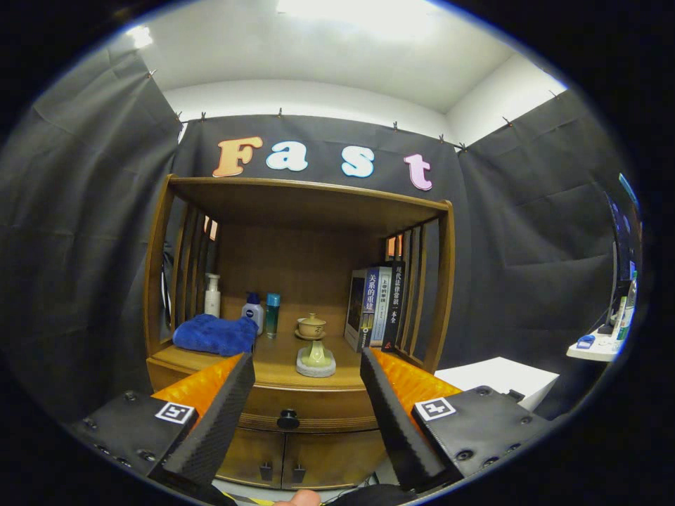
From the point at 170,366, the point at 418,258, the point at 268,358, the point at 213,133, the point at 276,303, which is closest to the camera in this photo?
the point at 170,366

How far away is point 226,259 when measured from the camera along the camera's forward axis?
68.8cm

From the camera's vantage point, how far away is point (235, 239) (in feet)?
2.304

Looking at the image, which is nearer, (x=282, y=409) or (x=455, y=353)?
(x=282, y=409)

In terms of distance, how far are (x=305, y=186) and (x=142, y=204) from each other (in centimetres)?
100.4

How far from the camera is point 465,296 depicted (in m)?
1.238

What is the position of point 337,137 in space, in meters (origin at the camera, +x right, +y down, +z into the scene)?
(0.027, -0.886, 1.333)

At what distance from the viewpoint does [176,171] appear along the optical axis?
100.0 centimetres

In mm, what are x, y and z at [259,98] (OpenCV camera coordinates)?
(-637, -1601, 1467)

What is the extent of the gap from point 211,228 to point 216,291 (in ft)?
0.785

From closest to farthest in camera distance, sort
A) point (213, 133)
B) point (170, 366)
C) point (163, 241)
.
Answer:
point (170, 366) < point (163, 241) < point (213, 133)

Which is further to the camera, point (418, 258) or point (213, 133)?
point (213, 133)

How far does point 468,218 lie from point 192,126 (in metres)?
2.034

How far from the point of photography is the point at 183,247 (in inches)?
17.37

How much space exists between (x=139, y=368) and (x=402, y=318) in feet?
4.065

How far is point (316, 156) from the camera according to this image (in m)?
1.272

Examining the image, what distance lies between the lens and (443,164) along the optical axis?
4.773 feet

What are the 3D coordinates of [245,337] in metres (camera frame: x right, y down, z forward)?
(-0.196, 0.215, 0.434)

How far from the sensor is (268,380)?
33.8 centimetres

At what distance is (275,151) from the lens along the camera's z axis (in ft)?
4.021

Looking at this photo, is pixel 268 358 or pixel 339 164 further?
pixel 339 164

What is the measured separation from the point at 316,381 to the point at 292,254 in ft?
1.557

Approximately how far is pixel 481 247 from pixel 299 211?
124.5 centimetres
